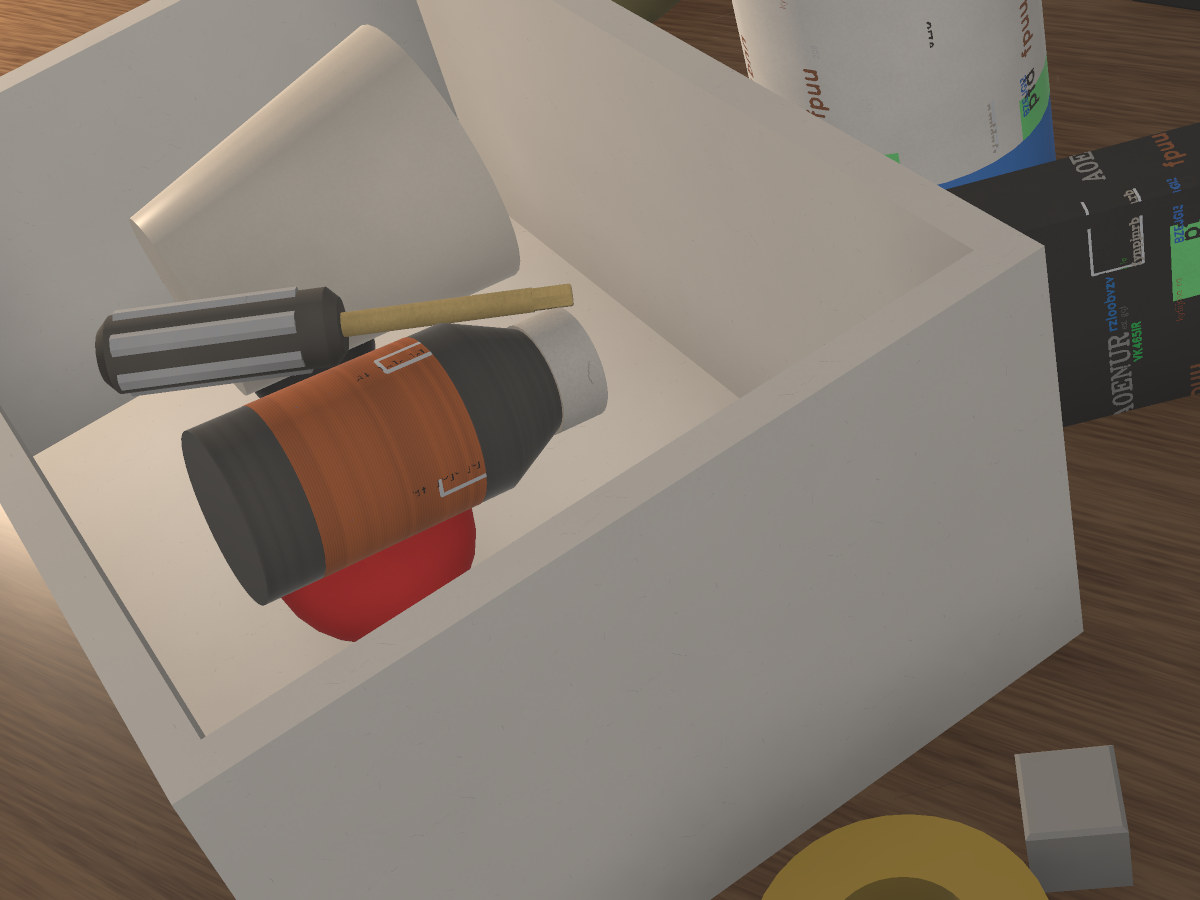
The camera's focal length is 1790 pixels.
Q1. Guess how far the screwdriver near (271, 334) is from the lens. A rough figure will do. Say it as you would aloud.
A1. Forty-five centimetres.

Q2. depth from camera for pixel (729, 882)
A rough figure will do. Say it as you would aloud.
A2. Forty-one centimetres.

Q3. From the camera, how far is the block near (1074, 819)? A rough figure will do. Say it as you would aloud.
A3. Thirty-eight centimetres.

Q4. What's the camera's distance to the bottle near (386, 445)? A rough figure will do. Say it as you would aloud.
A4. Forty-two centimetres.

